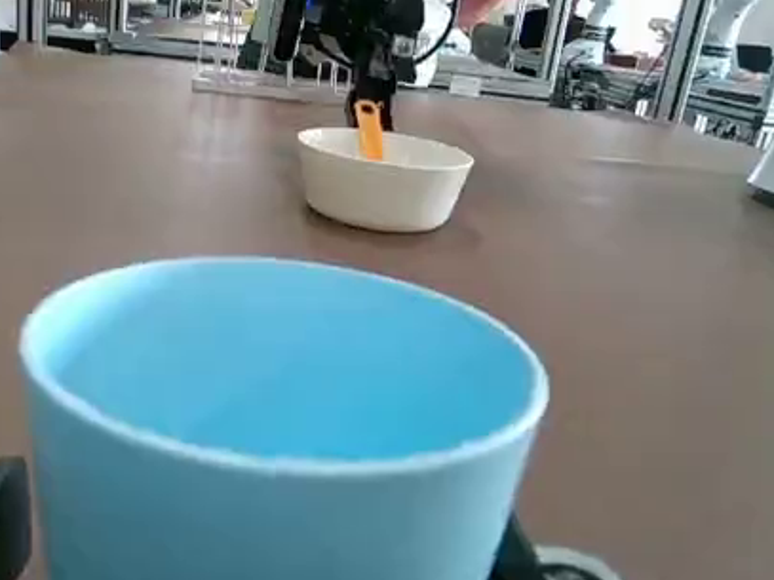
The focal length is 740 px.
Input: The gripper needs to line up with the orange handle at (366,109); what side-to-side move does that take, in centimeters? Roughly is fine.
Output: 7 centimeters to the right.
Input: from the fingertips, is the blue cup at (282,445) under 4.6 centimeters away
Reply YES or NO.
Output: YES.
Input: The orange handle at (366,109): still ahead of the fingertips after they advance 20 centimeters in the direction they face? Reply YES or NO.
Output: YES.
